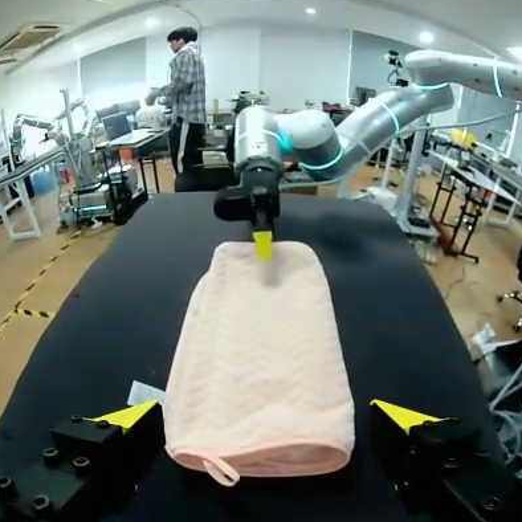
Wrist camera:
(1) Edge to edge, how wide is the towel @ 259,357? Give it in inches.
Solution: 7.8 in
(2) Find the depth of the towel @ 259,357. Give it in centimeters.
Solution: Looks like 31.0 cm.
